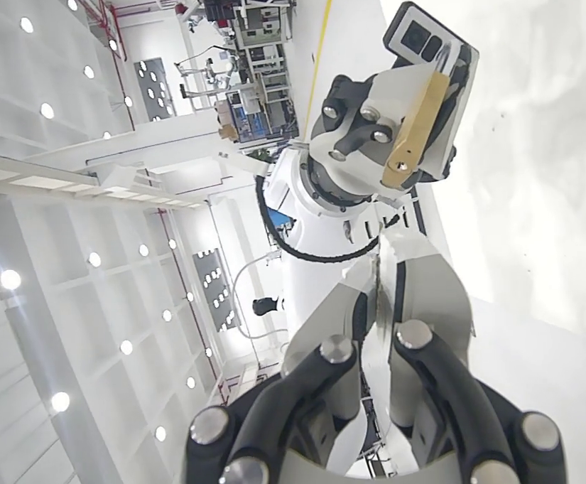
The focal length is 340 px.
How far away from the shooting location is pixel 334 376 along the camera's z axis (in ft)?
0.262

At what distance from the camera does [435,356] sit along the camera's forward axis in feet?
0.248

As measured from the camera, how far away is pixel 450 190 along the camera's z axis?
19.48 inches

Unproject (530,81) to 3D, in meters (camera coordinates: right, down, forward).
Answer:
(0.225, -0.156, 0.291)

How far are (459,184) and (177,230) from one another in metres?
6.808

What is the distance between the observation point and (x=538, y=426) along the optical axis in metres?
0.060

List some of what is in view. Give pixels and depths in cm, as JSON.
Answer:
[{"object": "padlock", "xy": [419, 128], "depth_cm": 13.2}, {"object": "thin silver key", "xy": [386, 281], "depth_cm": 10.4}, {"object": "small keyhole", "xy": [402, 164], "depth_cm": 14.3}]

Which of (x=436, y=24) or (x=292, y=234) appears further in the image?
(x=292, y=234)

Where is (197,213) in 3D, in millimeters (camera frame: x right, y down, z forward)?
(-1761, -543, 6853)

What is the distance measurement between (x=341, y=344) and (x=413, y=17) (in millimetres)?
245

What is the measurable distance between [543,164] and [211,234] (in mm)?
6712

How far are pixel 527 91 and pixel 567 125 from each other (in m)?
0.059

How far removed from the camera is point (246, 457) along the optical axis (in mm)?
64

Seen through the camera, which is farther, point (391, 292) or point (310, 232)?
point (310, 232)

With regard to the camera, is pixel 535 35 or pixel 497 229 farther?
pixel 497 229

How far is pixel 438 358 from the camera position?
7.5cm

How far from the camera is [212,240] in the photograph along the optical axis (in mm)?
6782

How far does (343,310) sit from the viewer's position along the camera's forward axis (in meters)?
0.097
